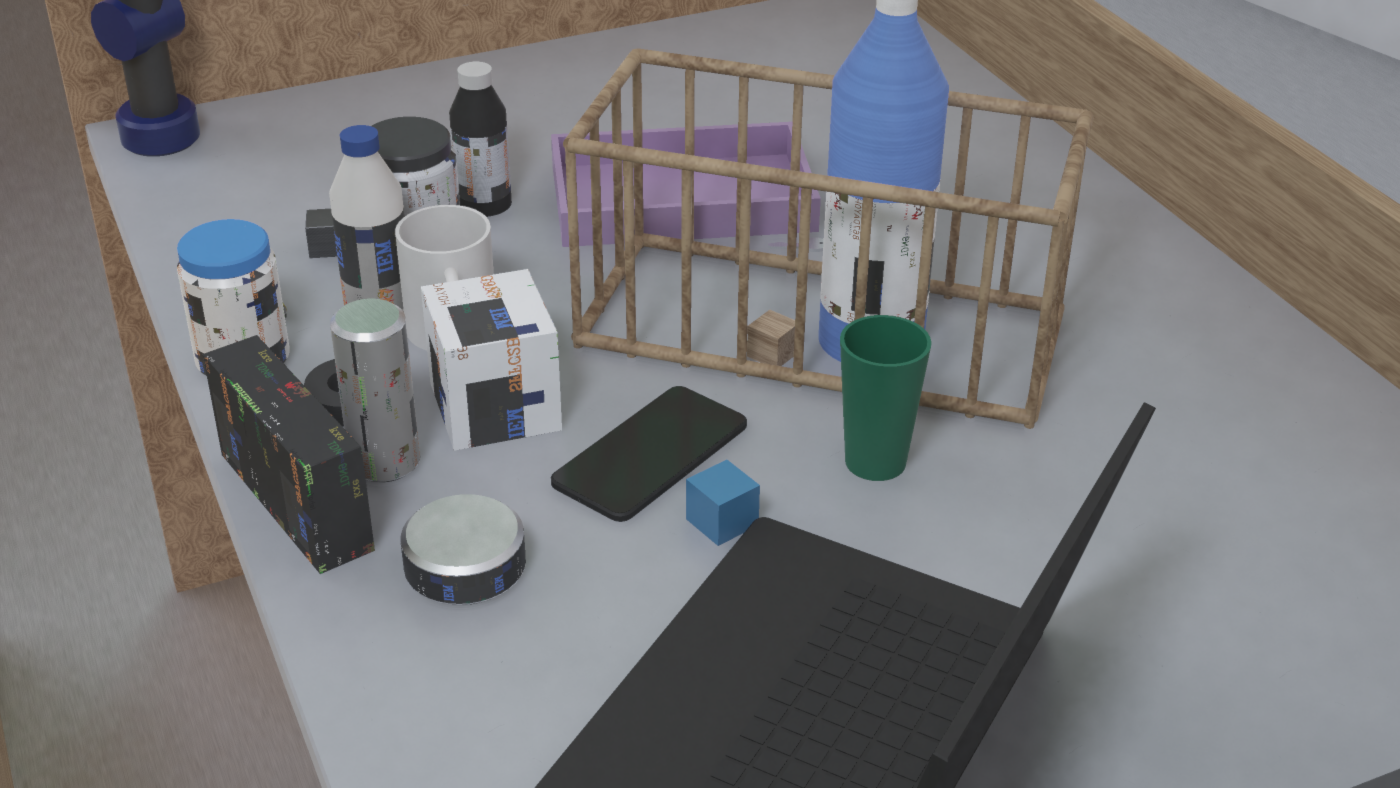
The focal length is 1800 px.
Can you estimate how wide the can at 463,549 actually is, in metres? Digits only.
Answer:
0.08
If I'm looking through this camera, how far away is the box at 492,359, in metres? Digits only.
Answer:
1.33
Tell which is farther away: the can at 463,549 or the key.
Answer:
key
